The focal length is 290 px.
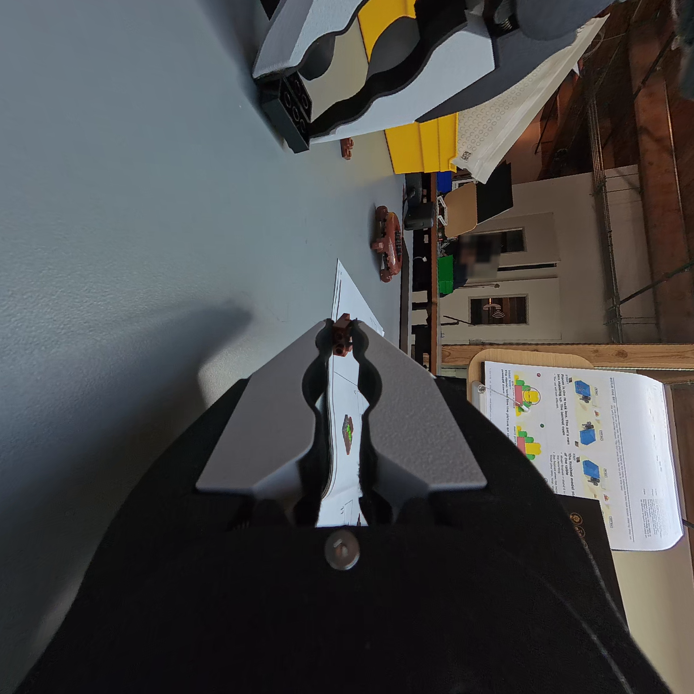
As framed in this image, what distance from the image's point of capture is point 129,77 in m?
0.088

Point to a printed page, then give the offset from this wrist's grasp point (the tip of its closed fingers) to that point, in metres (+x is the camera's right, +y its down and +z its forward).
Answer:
(582, 450), offset (0.393, 0.186, 0.332)

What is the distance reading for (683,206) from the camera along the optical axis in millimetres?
3430

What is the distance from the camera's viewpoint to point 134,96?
0.293 ft

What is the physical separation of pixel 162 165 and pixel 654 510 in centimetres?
75.3

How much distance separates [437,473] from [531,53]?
185 mm

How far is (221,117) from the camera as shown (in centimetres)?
12.3

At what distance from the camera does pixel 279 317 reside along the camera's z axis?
0.164m

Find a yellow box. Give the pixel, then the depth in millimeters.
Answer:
[424,146], 446 millimeters

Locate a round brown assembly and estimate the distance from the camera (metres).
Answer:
[388,244], 0.353 metres

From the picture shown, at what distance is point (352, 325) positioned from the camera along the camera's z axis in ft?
0.436

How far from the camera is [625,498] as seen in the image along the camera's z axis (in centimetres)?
47.0

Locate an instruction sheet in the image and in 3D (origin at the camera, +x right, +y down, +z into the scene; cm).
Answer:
[349, 413], at (0.2, 5.8, 25.5)

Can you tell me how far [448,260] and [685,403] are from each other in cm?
334.3

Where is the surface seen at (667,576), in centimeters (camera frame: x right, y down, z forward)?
(329.8, 236.2, 299.3)

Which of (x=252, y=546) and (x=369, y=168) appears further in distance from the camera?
(x=369, y=168)

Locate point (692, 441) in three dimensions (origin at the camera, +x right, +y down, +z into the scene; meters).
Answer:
(3.659, 1.002, 3.088)

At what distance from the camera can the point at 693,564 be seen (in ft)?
9.693

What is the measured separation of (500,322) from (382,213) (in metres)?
4.697

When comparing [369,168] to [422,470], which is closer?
[422,470]

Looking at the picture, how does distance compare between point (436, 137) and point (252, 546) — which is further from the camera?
point (436, 137)
